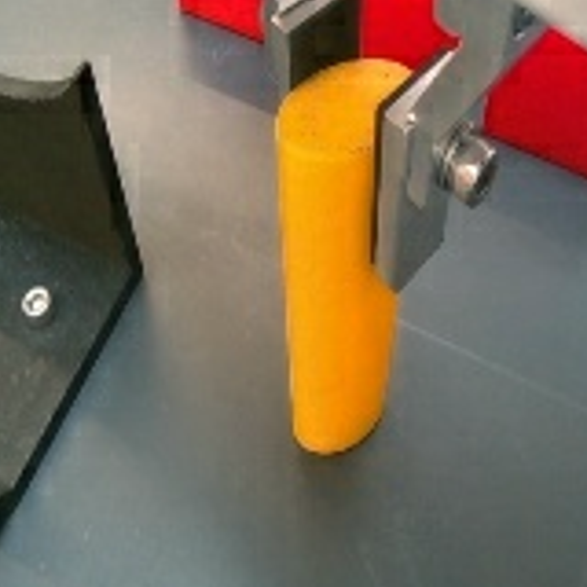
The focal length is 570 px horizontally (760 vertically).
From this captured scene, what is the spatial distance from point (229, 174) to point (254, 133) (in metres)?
0.022

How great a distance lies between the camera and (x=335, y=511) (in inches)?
7.40

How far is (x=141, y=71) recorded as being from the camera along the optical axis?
28.3cm

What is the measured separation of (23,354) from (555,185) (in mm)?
224

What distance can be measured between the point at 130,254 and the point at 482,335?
13.6 cm

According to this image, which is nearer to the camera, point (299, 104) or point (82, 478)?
point (299, 104)

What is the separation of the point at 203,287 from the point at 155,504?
2.61 inches

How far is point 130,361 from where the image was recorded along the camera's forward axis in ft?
0.698

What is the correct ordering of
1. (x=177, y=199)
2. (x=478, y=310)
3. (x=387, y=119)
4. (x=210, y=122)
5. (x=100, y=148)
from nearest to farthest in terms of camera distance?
(x=387, y=119) < (x=100, y=148) < (x=478, y=310) < (x=177, y=199) < (x=210, y=122)

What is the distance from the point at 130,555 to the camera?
7.17 inches

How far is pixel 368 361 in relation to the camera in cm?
17.8

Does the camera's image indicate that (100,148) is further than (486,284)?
No

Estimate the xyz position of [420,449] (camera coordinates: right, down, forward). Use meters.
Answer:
(0.045, 0.041, 0.197)

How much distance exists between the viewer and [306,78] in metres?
0.149

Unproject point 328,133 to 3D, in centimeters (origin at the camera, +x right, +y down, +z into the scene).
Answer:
(0.8, -2.8, 13.7)

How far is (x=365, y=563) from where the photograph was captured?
0.180 meters

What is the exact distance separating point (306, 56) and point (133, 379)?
0.111m

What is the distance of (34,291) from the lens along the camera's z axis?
0.211 m

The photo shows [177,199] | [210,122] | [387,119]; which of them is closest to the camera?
[387,119]

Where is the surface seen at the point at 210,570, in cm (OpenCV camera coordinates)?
(-2.6, 6.6, 18.0)

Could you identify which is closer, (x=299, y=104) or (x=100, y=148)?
(x=299, y=104)

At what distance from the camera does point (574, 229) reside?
0.241 m

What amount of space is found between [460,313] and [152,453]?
12.2 centimetres
